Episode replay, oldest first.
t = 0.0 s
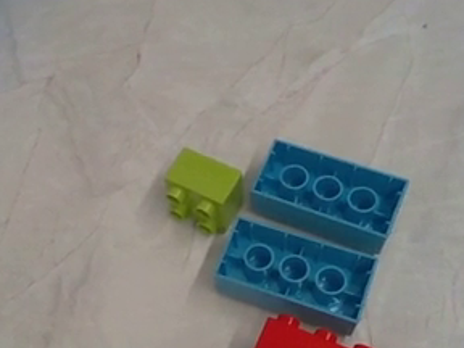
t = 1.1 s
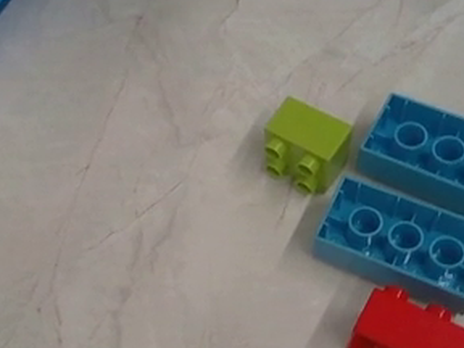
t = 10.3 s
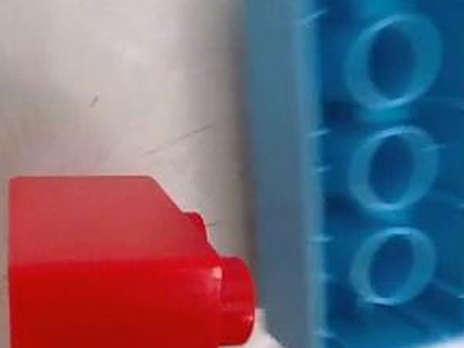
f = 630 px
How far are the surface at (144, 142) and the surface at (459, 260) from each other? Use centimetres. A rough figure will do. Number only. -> 6
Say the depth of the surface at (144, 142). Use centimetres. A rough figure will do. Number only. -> 11
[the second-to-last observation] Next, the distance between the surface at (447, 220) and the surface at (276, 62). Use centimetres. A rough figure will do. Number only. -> 12
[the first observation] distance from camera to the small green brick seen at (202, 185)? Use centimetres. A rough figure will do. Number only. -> 29
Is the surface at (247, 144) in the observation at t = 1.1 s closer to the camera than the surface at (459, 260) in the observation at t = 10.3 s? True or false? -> False.
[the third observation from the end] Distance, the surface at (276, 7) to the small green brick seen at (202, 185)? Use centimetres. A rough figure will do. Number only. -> 15
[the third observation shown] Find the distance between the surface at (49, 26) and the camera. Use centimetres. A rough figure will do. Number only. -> 10
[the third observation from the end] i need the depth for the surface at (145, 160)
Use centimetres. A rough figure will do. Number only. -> 34
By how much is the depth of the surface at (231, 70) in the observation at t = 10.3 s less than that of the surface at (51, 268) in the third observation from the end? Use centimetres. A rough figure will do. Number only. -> 19
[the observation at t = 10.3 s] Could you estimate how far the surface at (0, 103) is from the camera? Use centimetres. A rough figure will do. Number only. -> 10
